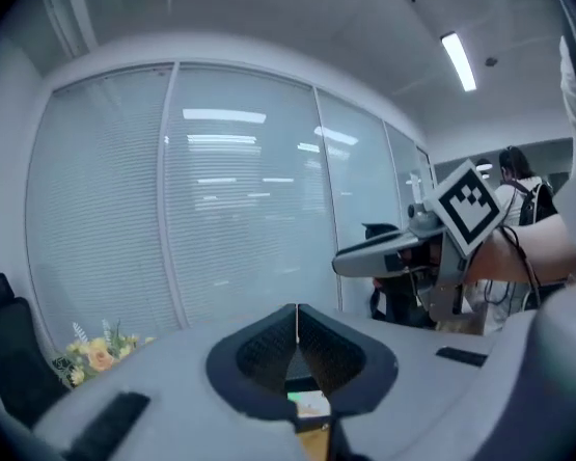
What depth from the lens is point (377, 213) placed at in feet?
4.509

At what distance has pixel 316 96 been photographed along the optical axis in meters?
1.066

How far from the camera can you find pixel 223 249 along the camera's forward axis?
819mm

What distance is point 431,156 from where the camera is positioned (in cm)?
234.4

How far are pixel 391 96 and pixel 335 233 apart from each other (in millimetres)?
2604

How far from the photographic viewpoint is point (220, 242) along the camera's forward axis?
31.99 inches

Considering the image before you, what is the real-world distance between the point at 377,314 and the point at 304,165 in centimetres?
130.9

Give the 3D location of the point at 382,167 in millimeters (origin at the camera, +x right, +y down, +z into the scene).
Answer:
(1012, -678, 1453)

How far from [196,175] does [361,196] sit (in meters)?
1.249

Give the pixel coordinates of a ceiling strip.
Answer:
(458,59)

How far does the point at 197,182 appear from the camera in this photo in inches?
29.74

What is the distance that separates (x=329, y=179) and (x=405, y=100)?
283.7 cm

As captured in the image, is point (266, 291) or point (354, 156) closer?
point (266, 291)

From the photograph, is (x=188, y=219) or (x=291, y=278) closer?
(x=188, y=219)

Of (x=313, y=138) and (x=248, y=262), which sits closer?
(x=248, y=262)

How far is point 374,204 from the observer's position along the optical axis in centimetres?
135.6

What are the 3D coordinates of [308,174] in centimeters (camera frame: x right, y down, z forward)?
(14.3, -38.7, 104.4)

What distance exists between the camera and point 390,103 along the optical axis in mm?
1697
